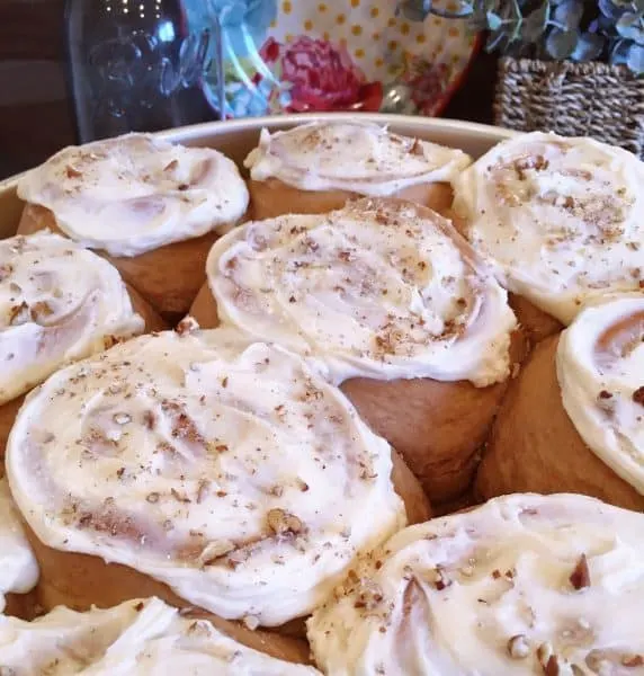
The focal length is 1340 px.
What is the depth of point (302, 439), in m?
0.309
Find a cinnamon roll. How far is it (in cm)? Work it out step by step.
Pixel: (199, 479)
Edges: (7, 462), (426, 509)
Size in the image = sqrt((426 - 7)^2 + (509 - 462)^2) = 422 px
Real size: about 9.5 cm
Distance = focal length * real size / size in the image = 1340 * 9.5 / 422 = 30.2 cm
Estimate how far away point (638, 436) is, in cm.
30.6
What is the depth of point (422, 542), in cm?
29.3
